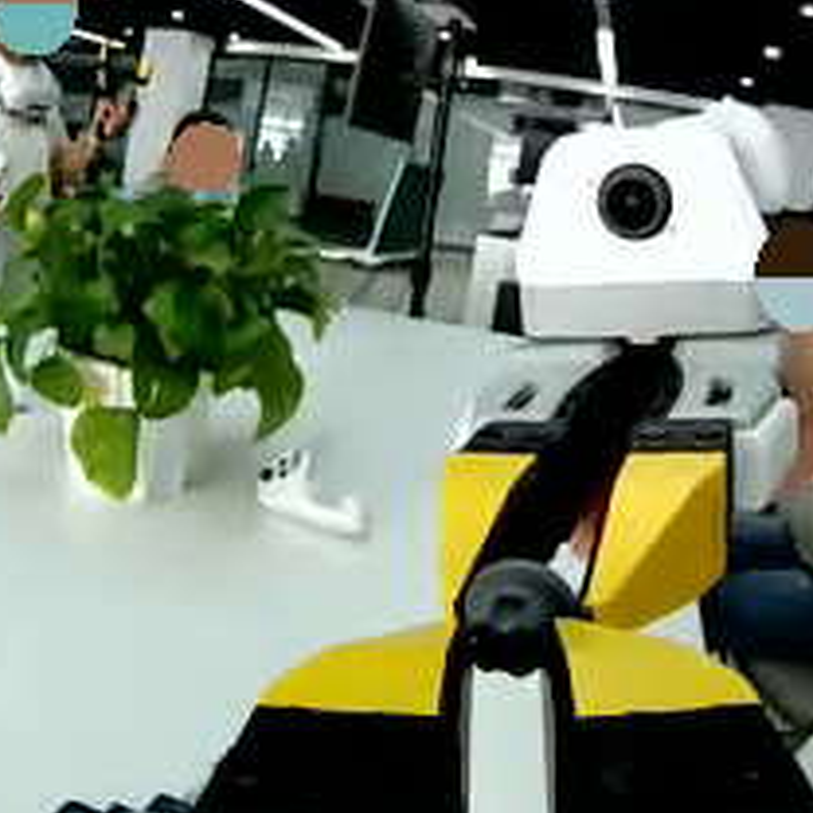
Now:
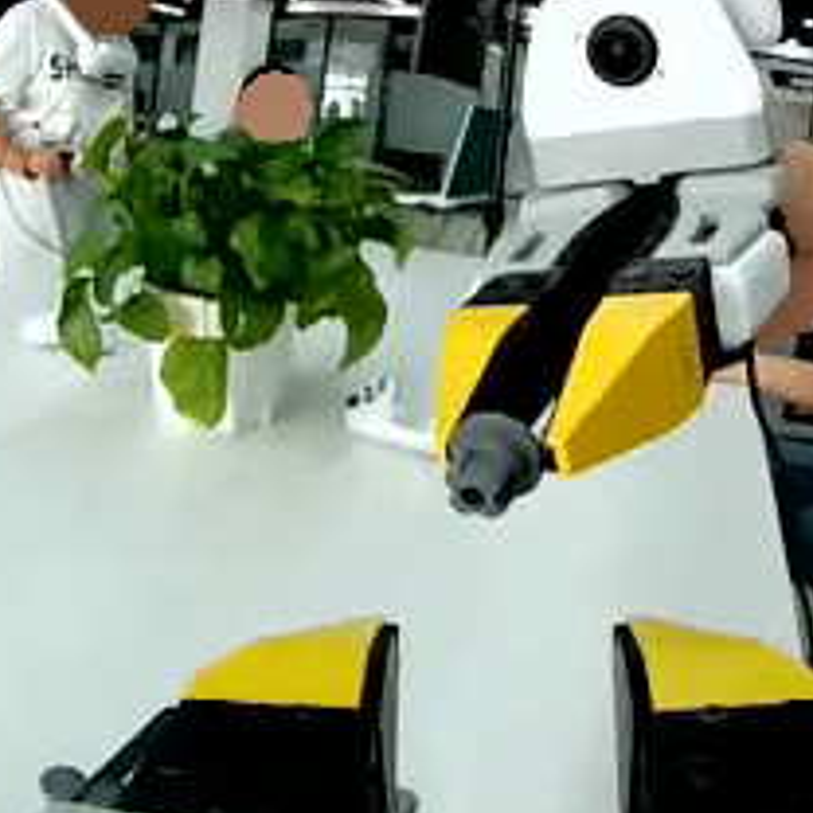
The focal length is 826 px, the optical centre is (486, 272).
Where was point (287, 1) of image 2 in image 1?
[227, 41]
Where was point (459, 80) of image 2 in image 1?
[391, 134]
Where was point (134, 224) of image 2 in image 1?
[50, 284]
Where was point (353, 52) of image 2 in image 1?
[290, 95]
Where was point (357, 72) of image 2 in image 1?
[293, 114]
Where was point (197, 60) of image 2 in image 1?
[135, 93]
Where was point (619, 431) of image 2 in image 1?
moved
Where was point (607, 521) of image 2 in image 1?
hidden
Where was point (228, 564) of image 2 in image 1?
[138, 644]
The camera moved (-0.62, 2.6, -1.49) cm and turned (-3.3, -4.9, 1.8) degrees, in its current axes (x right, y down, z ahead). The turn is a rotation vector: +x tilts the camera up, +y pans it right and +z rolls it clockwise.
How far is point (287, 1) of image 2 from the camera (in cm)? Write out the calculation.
In image 1: (227, 41)
Lens distortion: too large to triangulate
Estimated depth: about 557.9 cm
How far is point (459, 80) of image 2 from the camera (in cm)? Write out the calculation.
In image 1: (391, 134)
Lens distortion: small
Without the rotation = (391, 134) rotated by (3.3, 4.9, -1.8) degrees = (456, 88)
Parallax in y = 88 - 80 = 8 px, too small to triangulate
Estimated depth: about 202.0 cm
